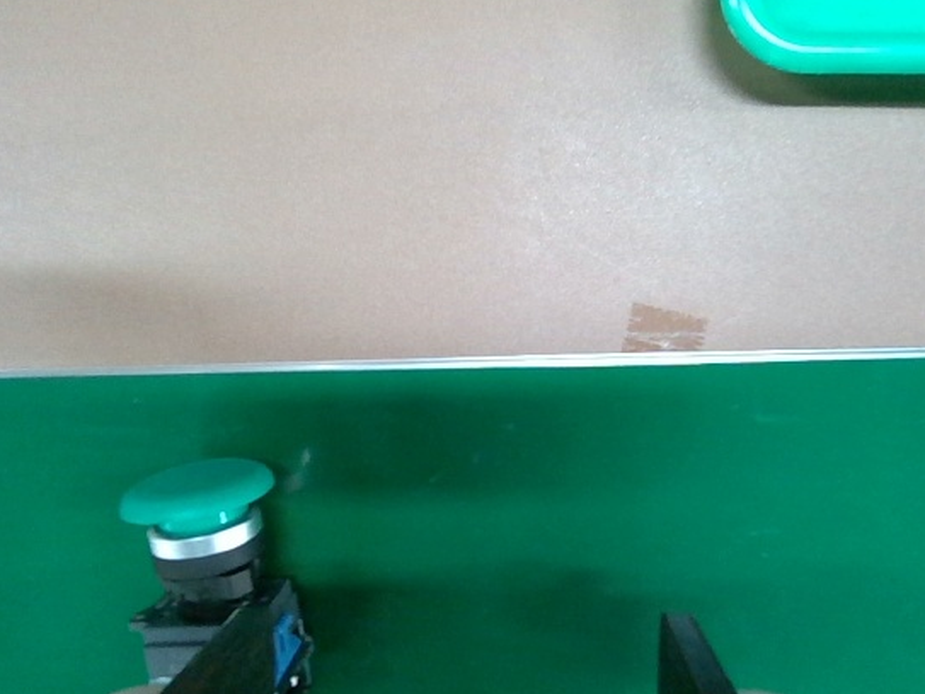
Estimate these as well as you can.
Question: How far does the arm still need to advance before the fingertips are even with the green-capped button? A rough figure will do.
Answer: ~2 centimeters

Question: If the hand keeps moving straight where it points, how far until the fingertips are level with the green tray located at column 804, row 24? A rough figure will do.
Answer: ~9 centimeters

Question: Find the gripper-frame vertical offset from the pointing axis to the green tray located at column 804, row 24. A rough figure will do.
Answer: 18 centimeters up

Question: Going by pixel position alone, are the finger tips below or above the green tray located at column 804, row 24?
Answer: below

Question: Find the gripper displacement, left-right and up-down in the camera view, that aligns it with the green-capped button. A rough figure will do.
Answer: 8 centimeters left, then 3 centimeters up

